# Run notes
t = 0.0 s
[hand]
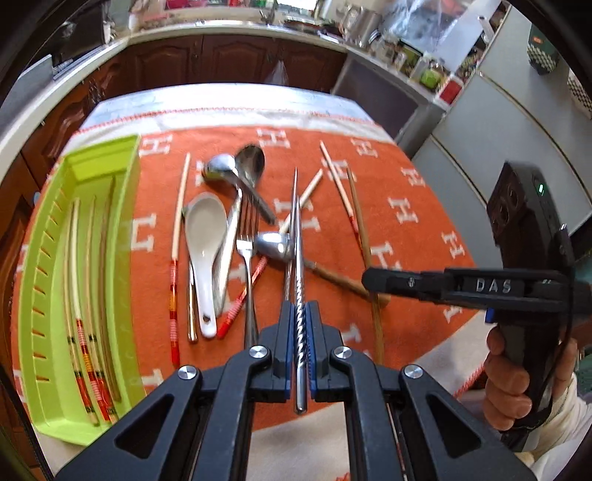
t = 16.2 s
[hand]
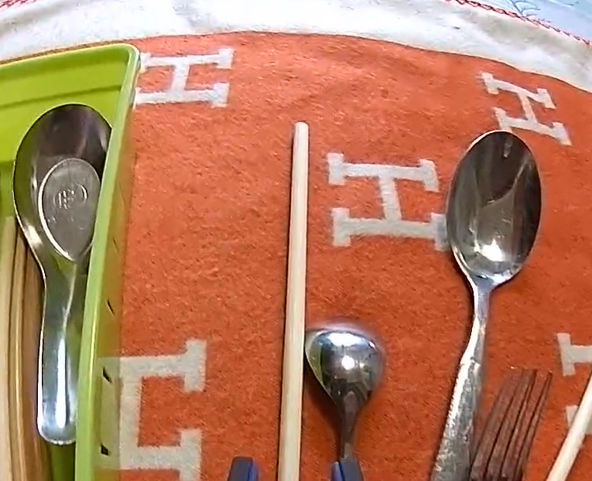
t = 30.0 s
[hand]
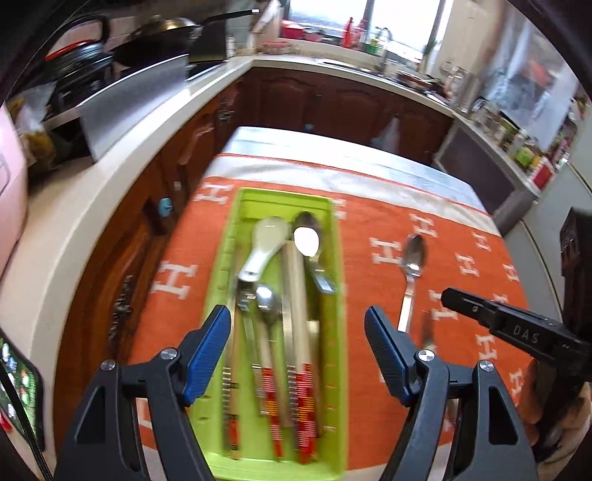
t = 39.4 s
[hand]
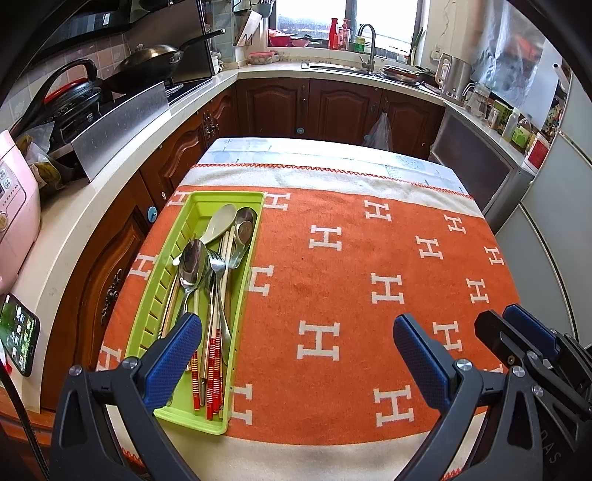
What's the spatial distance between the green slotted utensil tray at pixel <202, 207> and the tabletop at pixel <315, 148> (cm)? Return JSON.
{"result_cm": 31.0}
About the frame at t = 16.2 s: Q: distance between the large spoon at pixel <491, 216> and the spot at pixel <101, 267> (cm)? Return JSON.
{"result_cm": 13.4}
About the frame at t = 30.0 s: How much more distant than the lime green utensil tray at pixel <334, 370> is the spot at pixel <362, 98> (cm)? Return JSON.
{"result_cm": 71.5}
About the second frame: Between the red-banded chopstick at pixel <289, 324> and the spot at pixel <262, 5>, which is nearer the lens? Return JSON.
{"result": "red-banded chopstick at pixel <289, 324>"}
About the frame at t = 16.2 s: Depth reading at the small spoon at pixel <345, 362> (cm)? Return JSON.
{"result_cm": 13.9}
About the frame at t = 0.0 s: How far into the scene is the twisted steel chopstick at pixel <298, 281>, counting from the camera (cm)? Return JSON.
{"result_cm": 13.1}
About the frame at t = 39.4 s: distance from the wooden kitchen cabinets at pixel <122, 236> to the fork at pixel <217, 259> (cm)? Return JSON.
{"result_cm": 25.8}
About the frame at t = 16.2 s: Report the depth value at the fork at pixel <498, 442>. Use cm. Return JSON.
{"result_cm": 13.5}
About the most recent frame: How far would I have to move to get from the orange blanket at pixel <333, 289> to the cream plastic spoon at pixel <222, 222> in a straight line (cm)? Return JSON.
{"result_cm": 18.1}
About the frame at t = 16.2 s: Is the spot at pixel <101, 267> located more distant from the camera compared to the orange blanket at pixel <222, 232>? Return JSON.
{"result": false}
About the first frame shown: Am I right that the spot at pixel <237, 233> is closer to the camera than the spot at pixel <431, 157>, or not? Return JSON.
{"result": true}
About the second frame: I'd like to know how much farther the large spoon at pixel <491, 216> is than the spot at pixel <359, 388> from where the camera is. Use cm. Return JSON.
{"result_cm": 3.1}
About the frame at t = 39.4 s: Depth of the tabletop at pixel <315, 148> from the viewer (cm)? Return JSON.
{"result_cm": 50.0}
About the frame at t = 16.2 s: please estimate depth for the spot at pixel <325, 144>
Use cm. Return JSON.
{"result_cm": 19.4}
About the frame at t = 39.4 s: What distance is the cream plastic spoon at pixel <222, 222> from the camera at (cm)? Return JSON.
{"result_cm": 31.7}
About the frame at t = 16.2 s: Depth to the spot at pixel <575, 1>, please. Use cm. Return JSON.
{"result_cm": 35.9}
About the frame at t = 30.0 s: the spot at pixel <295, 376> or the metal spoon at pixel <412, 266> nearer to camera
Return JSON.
{"result": "spot at pixel <295, 376>"}
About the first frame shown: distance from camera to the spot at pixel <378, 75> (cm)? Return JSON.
{"result_cm": 73.3}
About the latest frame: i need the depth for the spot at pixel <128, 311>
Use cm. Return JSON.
{"result_cm": 24.0}
